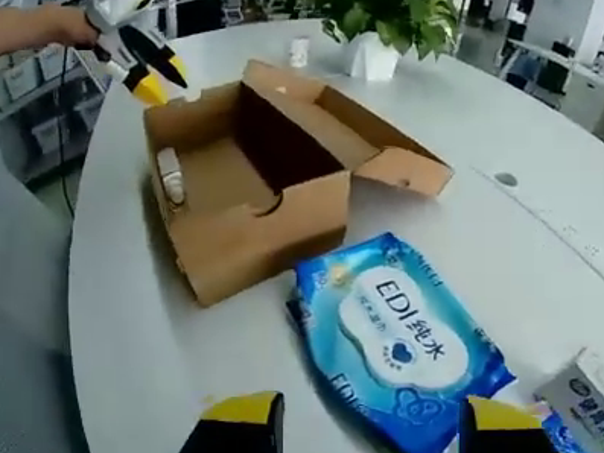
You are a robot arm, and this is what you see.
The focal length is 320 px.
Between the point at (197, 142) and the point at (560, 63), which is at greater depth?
the point at (560, 63)

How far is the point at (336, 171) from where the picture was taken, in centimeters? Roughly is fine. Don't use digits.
twenty-eight centimetres

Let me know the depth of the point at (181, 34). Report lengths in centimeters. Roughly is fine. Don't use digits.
two hundred twenty-six centimetres

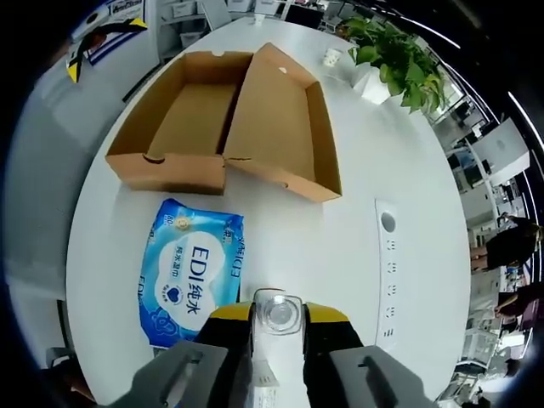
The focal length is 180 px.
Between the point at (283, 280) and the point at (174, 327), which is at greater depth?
the point at (283, 280)

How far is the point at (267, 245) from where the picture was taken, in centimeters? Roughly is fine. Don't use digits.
twenty-four centimetres

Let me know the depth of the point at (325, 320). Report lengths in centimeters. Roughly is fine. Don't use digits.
eight centimetres

